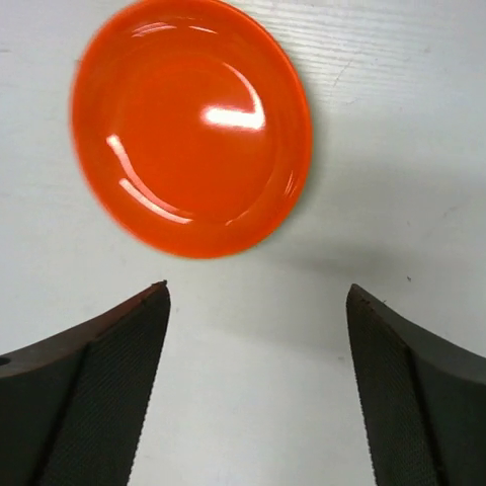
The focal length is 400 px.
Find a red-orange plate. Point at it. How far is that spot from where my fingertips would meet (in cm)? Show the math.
Where the fingertips would meet: pixel (256, 293), depth ≈ 14.9 cm
Red-orange plate: pixel (190, 124), depth ≈ 24.7 cm
Ahead = object depth − fingertip depth = 24.7 − 14.9 = 9.8 cm
Right of the fingertips ≈ -4.5 cm
Down from the fingertips ≈ -9.5 cm
Total distance = √(ahead² + right² + down²) = √(9.8² + (-4.5)² + (-9.5)²) = 14.4 cm
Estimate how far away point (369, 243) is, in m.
0.256
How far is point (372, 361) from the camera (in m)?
0.113
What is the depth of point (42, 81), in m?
0.263
